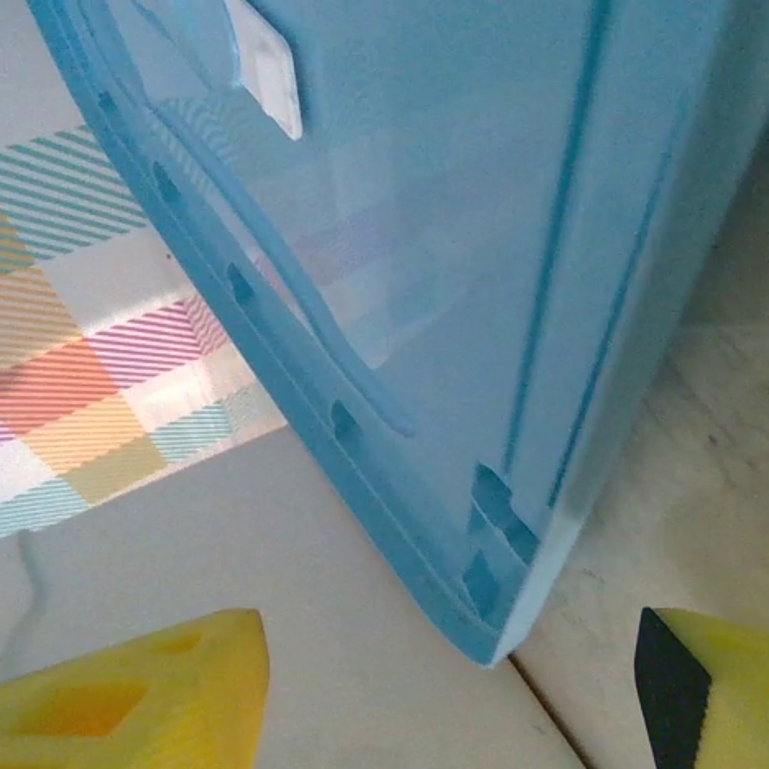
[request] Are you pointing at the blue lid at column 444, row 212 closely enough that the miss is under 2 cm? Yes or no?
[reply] No
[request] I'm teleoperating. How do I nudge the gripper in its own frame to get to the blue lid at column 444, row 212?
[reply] Left: 0.1 cm, up: 5.5 cm, forward: 3.0 cm
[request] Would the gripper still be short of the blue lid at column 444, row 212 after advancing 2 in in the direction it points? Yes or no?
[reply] No
